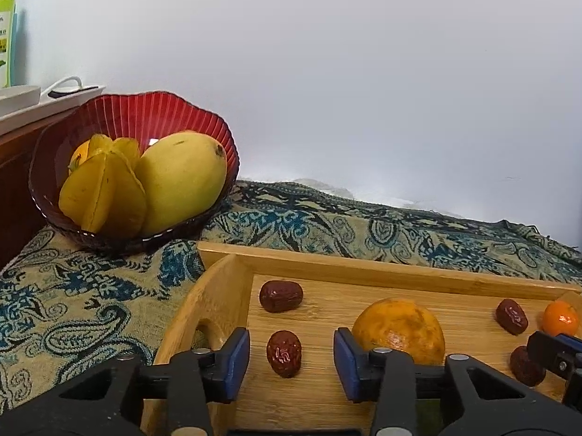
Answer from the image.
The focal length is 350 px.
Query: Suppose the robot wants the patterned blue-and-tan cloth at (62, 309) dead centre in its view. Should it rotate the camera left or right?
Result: Left
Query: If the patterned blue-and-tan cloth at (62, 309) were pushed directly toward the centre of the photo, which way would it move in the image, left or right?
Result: Right
